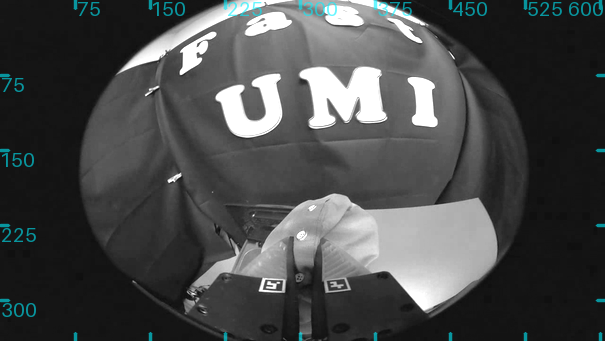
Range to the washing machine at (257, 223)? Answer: 44.3 centimeters
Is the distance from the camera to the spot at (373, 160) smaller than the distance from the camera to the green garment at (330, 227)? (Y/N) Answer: N
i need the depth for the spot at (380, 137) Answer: 62.5 centimeters
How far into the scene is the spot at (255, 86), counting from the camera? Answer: 52.7 centimeters
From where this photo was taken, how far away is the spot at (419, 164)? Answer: 66.8 centimeters
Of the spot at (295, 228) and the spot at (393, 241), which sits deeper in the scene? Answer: The spot at (393, 241)
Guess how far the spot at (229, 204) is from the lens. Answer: 42.3 centimeters
